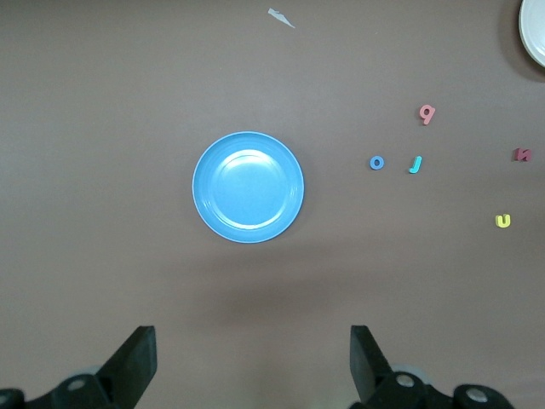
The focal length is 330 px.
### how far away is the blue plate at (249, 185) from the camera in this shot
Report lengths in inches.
23.6 in

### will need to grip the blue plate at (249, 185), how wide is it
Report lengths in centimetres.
19.5 cm

